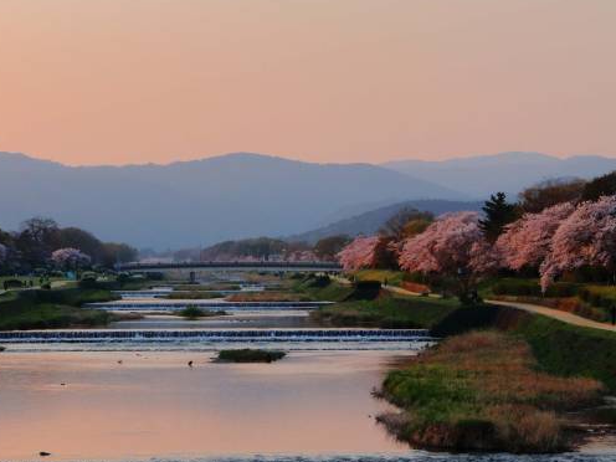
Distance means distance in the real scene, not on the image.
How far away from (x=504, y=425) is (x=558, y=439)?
6.25ft

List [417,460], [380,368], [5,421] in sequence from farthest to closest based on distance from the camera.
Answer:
[380,368], [5,421], [417,460]

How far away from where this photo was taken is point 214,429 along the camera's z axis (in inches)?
1691

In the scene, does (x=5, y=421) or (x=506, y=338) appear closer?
(x=5, y=421)

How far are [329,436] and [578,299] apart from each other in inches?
1572

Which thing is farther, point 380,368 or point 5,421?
point 380,368

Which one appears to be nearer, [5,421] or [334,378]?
[5,421]

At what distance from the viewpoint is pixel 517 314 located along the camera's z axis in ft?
260

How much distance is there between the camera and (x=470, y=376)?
55.6 m

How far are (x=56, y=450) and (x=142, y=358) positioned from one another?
3051 centimetres

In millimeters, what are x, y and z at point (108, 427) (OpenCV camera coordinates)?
(-6837, 6760, 43003)

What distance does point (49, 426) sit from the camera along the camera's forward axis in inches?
1704

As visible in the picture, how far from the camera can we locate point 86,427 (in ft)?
141

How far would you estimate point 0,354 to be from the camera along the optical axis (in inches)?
2835

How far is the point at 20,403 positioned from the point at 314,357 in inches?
920

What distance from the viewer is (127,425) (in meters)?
43.6

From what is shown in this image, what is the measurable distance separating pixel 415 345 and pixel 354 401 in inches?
1043

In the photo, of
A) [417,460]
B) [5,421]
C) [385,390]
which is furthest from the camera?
[385,390]

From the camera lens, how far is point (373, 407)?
159 ft

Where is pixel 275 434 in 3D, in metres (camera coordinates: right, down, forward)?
(-1.10, 6.74, 41.91)

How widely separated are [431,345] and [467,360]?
11.9 meters

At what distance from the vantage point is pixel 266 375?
60.1m

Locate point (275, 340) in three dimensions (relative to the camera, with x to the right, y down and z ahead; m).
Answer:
(-2.05, 6.79, 78.05)
